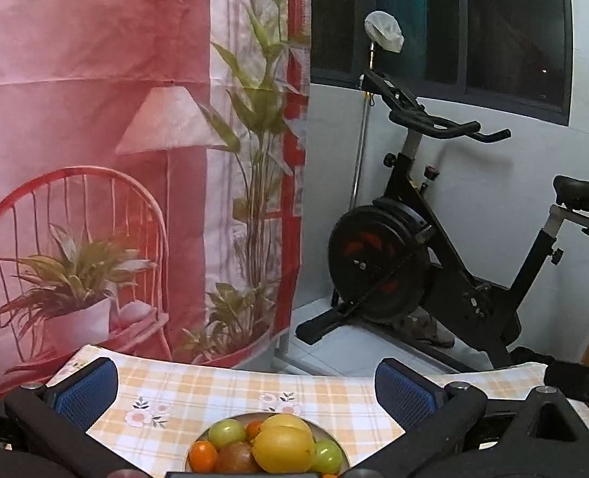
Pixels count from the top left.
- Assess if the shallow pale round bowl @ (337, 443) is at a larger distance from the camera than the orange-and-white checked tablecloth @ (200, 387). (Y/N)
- N
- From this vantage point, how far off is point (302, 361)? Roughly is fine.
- approx. 134cm
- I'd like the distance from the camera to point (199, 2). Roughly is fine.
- approx. 68cm
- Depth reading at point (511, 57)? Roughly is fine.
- approx. 138cm
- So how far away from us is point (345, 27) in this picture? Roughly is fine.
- approx. 175cm
